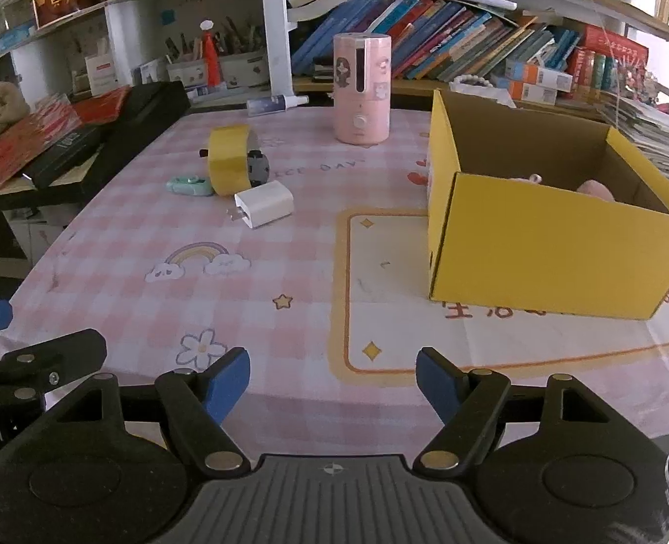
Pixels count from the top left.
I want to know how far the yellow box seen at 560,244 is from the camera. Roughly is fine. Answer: Approx. 23 cm
